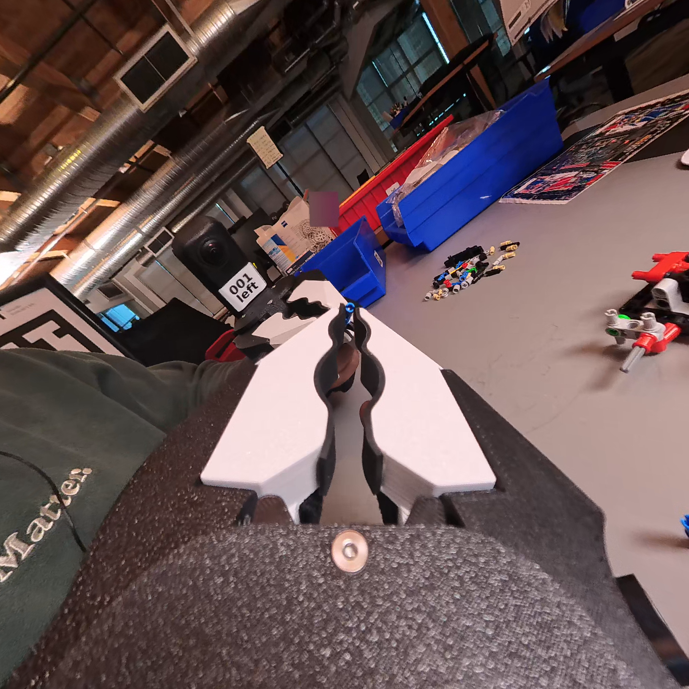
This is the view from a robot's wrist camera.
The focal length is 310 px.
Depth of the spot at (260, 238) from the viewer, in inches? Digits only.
47.3
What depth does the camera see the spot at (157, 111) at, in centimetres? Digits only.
310.0
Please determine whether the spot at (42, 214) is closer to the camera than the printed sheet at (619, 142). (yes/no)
No
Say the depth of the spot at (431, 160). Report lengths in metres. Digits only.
0.619
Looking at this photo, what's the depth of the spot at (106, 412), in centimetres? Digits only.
31.2
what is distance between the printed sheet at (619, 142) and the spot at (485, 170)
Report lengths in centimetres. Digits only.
16.3
